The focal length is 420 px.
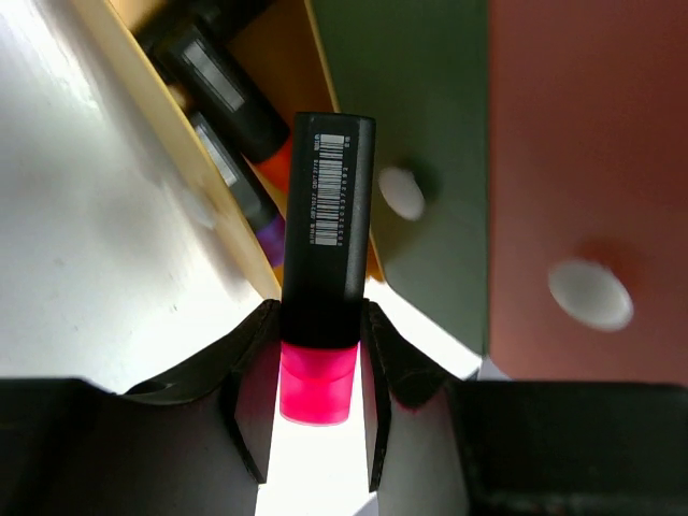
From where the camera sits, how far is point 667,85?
74mm

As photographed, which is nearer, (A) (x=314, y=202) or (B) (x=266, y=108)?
(A) (x=314, y=202)

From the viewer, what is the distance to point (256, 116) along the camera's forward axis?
20.1 cm

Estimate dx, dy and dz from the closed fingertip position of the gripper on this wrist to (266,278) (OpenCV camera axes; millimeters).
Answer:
(-30, -8, 64)

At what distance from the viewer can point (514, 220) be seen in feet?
0.410

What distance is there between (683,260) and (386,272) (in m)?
0.153

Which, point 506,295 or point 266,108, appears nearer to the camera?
point 506,295

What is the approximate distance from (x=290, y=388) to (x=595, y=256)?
0.327ft

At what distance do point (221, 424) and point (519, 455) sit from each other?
5.3 centimetres

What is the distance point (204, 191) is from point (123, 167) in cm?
4.8

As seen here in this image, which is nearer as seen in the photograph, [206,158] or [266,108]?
[206,158]

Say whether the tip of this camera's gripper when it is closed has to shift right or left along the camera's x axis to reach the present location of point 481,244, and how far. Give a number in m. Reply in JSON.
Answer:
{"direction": "right", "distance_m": 0.056}

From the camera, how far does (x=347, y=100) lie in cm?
15.8

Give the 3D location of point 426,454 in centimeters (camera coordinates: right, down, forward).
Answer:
(1.0, 2.2, 4.8)

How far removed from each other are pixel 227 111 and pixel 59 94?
0.224ft

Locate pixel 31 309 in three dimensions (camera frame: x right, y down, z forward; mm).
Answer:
(-151, 23, 207)

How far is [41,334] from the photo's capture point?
0.215 m

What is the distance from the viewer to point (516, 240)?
130mm

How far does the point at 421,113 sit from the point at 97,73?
142mm

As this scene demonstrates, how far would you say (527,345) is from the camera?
0.531 ft

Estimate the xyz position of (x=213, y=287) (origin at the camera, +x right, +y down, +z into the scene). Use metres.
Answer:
(-0.078, 0.016, 0.269)

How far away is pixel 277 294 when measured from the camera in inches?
8.26

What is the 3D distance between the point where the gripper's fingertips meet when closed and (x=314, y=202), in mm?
42

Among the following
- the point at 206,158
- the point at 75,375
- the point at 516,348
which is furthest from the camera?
the point at 75,375

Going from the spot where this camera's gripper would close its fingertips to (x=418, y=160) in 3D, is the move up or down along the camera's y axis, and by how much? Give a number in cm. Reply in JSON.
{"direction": "up", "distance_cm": 5.2}

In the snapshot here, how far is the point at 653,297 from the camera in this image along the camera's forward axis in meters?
0.103

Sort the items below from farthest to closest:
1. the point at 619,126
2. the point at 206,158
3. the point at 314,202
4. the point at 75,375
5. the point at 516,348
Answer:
the point at 75,375
the point at 516,348
the point at 206,158
the point at 314,202
the point at 619,126
